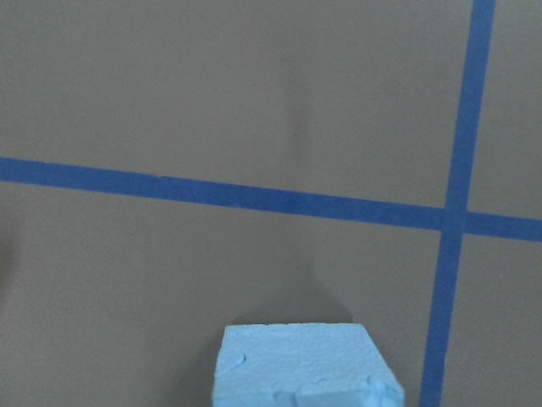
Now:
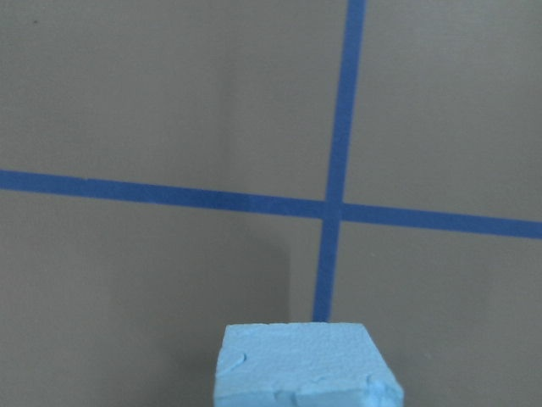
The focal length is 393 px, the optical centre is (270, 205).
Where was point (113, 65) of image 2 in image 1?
[251, 32]
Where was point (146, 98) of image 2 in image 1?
[294, 78]
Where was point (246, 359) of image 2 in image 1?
moved
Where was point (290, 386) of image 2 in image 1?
moved
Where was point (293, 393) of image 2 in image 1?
moved
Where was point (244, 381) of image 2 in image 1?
moved
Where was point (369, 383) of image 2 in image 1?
moved
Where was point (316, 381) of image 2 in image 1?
moved
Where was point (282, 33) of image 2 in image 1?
out of view
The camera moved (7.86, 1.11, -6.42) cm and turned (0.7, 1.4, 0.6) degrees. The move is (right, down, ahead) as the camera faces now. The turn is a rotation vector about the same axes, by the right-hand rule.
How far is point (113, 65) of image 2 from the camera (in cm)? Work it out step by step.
In image 1: (251, 32)
Lens distortion: small
Without the rotation = (251, 32) rotated by (-0.7, -1.4, -0.6) degrees = (240, 38)
Parallax in x = 240 − 113 = 127 px
Pixels from centre = 240 − 270 = -30 px
Depth = (focal length × move right − pixels from centre × move ahead) / parallax = (393 × 7.86 − (-30) × (-6.42)) / 127 = (3088.98 − 192.6) / 127 = 2896.38 / 127 = 22.8 cm
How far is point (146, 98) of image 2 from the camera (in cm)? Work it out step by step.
In image 1: (294, 78)
Lens distortion: small
Without the rotation = (294, 78) rotated by (-0.7, -1.4, -0.6) degrees = (283, 83)
Parallax in x = 283 − 146 = 137 px
Pixels from centre = 283 − 270 = 13 px
Depth = (focal length × move right − pixels from centre × move ahead) / parallax = (393 × 7.86 − 13 × (-6.42)) / 137 = (3088.98 − (-83.46)) / 137 = 3172.44 / 137 = 23.2 cm
